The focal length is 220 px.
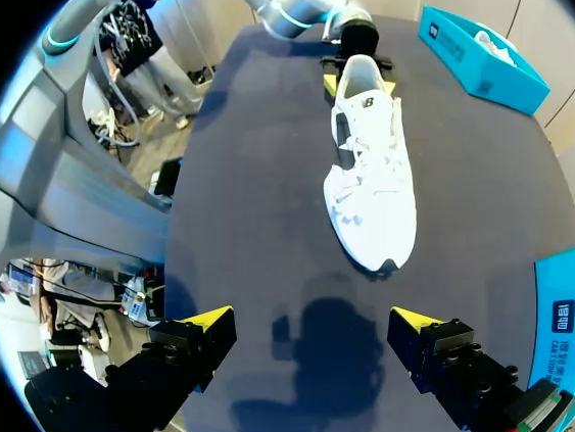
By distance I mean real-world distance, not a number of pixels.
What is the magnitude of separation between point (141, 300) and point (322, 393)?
91.1 cm

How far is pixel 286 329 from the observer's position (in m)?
0.24

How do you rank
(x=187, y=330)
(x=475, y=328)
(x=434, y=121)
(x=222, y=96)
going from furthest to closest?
(x=222, y=96), (x=434, y=121), (x=475, y=328), (x=187, y=330)

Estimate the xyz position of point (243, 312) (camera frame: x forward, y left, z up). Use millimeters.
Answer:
(263, 61, -126)

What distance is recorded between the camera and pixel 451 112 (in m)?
0.31

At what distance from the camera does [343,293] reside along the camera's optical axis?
246 mm

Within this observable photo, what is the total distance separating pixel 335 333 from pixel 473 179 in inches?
12.90

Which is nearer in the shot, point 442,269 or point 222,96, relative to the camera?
point 442,269

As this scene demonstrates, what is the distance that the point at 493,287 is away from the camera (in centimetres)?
19.2

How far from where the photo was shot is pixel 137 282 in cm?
78.1

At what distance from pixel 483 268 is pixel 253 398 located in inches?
15.11

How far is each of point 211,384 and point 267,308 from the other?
0.16 meters

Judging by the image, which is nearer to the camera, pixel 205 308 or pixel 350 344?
pixel 350 344

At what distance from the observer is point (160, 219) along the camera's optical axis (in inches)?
25.57

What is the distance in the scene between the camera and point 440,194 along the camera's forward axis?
0.26m

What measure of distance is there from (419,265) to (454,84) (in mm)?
474

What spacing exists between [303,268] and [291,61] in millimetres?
485

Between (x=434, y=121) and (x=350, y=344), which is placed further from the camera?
(x=434, y=121)

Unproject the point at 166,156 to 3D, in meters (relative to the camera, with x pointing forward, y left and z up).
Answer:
(1.544, 1.010, 0.502)

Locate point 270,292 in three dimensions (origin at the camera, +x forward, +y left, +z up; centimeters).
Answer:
(26.5, 2.4, -9.8)

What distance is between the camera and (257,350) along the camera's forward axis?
24.1cm

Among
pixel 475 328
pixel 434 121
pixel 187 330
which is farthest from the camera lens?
pixel 434 121

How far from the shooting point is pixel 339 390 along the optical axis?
0.661 ft
